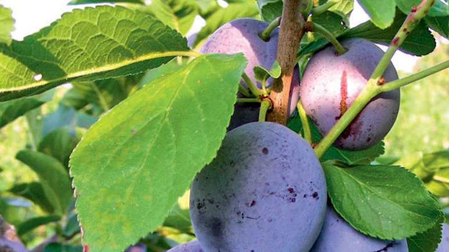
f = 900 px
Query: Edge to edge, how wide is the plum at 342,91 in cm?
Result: 3.9 cm
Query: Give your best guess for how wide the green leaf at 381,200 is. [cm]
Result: 2.7 cm
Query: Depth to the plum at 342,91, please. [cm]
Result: 35.4 cm
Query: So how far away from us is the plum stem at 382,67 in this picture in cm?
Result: 34.0 cm
